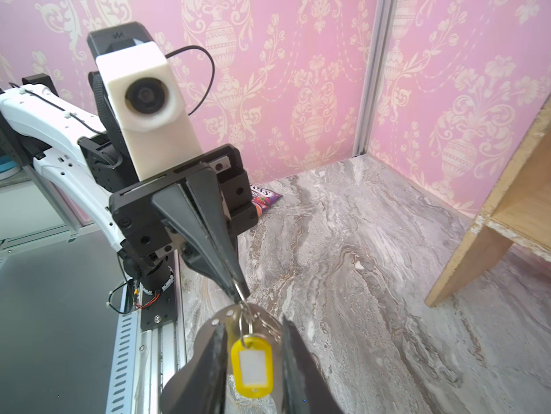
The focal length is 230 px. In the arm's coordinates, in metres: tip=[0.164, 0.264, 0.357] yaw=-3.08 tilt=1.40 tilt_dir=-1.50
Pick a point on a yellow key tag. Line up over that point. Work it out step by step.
Yellow key tag: pixel (253, 358)
Going straight down, the gripper lands at: (253, 345)
Offset right in the image ≈ 0.000 m
Offset up in the image ≈ -0.003 m
Image right, in the arm's axes = (cos(yaw), sin(yaw)) = (cos(-3.08), sin(-3.08)) = (-0.998, -0.062)
Image up, in the arm's axes = (-sin(yaw), cos(yaw)) = (0.062, -0.998)
Move = offset right × image right + offset up × image up = 0.000 × (-0.998, -0.062) + (-0.003) × (0.062, -0.998) = (0.000, 0.003) m
Target = tip + move = (0.164, 0.264) + (0.000, 0.003) = (0.164, 0.267) m
Distance to move = √(0.000² + 0.003²) = 0.003 m
Lined up before moving (within 0.02 m)? 0.003 < 0.02, so yes
